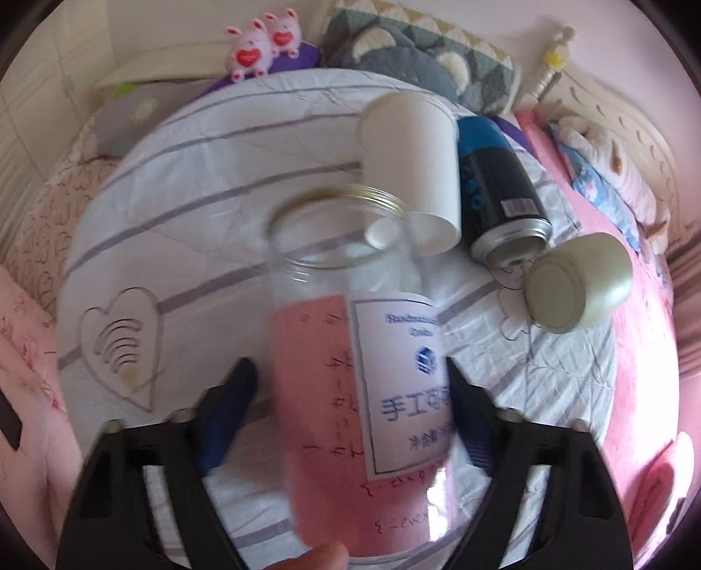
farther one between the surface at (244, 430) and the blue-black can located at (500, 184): the blue-black can located at (500, 184)
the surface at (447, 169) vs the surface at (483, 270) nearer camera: the surface at (447, 169)
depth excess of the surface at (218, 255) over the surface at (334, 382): 6.6 cm
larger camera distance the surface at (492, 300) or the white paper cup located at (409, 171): the surface at (492, 300)
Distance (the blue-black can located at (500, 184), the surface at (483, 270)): 6.4 cm
